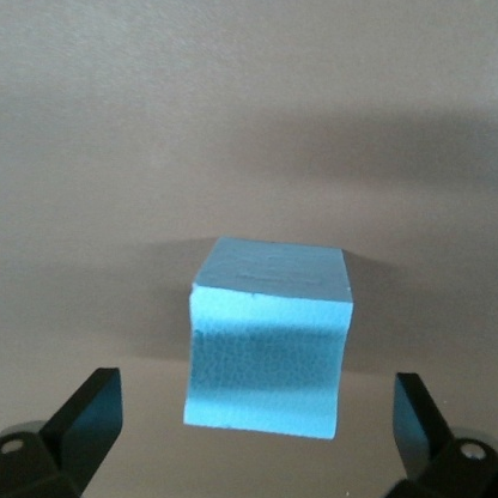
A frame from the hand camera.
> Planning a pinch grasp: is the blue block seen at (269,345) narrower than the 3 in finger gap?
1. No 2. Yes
2. Yes
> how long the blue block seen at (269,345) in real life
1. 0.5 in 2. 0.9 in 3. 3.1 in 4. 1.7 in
3. 3.1 in
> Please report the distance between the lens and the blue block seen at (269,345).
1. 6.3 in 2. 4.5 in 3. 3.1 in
1. 6.3 in
